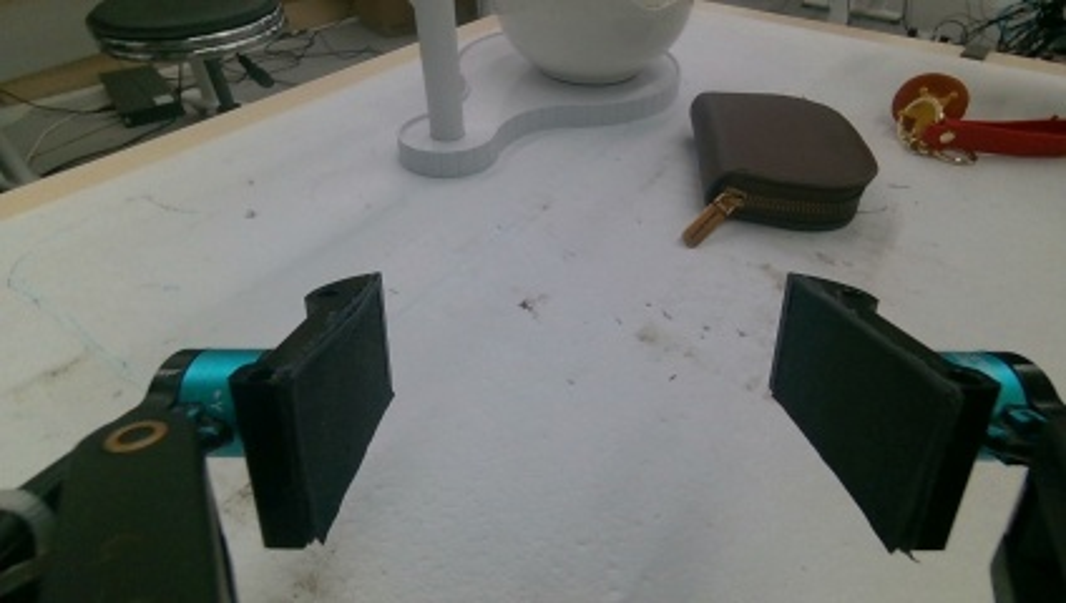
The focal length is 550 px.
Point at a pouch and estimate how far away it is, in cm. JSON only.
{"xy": [783, 154], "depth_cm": 28.0}
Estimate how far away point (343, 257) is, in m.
0.254
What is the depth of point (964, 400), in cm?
6.5
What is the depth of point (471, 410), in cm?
19.1
